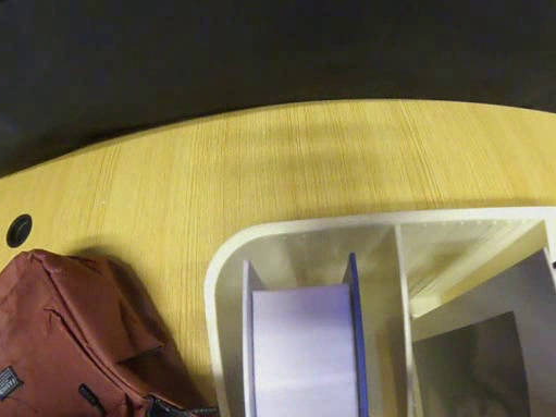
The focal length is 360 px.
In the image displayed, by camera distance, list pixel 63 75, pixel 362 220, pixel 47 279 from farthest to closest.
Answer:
pixel 63 75 > pixel 47 279 > pixel 362 220

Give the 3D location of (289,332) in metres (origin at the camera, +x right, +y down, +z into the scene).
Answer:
(0.004, 0.049, 0.115)

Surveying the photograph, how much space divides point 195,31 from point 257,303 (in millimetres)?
288

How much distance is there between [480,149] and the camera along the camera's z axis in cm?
37.9

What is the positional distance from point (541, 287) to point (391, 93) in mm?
374

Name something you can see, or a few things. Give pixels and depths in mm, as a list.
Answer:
- maroon schoolbag (56, 379): 217 mm
- wooden table (296, 160): 395 mm

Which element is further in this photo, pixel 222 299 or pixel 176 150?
pixel 176 150

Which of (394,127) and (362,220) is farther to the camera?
(394,127)

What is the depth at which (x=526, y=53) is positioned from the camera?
0.285 m

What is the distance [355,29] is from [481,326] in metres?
0.304

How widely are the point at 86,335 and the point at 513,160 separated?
0.497m

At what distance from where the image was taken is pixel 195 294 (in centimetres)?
32.7

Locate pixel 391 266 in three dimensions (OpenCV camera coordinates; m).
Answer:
(0.056, 0.031, 0.163)

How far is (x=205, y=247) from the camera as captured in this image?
1.151ft

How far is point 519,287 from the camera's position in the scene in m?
0.102

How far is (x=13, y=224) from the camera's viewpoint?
1.370 ft

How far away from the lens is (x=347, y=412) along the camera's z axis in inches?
3.70

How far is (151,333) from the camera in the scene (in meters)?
0.275
